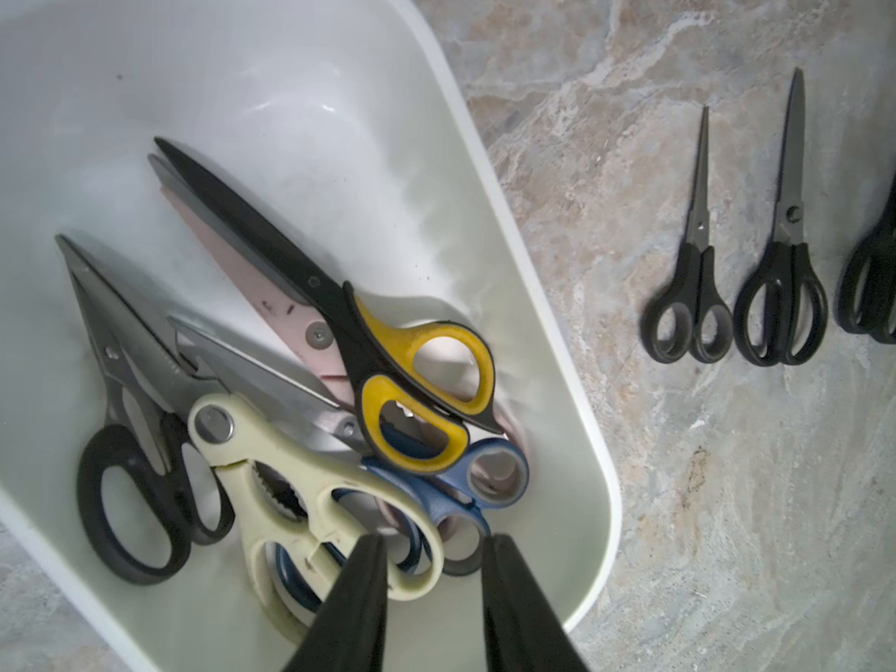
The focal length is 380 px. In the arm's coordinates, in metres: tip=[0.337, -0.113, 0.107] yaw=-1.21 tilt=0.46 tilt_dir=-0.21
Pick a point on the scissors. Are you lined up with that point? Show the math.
Scissors: pixel (884, 253)
Where the gripper would land: (391, 445)
Error right in the picture ≈ 0.346 m
Error up in the picture ≈ 0.089 m
Picture right, in the arm's axes = (cos(yaw), sin(yaw)) = (cos(-1.21), sin(-1.21)) = (0.353, -0.936)
Picture up, in the arm's axes = (-sin(yaw), cos(yaw)) = (0.936, 0.353)
Move = error right * picture right + error up * picture up = 0.346 * (0.353, -0.936) + 0.089 * (0.936, 0.353) = (0.205, -0.292) m
Goal = tip + move = (0.337, -0.113) + (0.205, -0.292) = (0.542, -0.405) m
Length of the move = sqrt(0.205^2 + (-0.292)^2) = 0.357 m
Lined up (within 0.02 m)? 0.357 >= 0.02, so no
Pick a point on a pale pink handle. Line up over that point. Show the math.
Pale pink handle: pixel (284, 314)
Where the gripper would land: (391, 445)
Error right in the picture ≈ -0.043 m
Error up in the picture ≈ 0.054 m
Picture right, in the arm's axes = (cos(yaw), sin(yaw)) = (cos(-1.21), sin(-1.21)) = (0.353, -0.936)
Picture up, in the arm's axes = (-sin(yaw), cos(yaw)) = (0.936, 0.353)
Move = error right * picture right + error up * picture up = -0.043 * (0.353, -0.936) + 0.054 * (0.936, 0.353) = (0.035, 0.059) m
Goal = tip + move = (0.337, -0.113) + (0.035, 0.059) = (0.372, -0.054) m
Length of the move = sqrt(0.035^2 + 0.059^2) = 0.069 m
Lined up to begin with (within 0.02 m)? 0.069 >= 0.02, so no
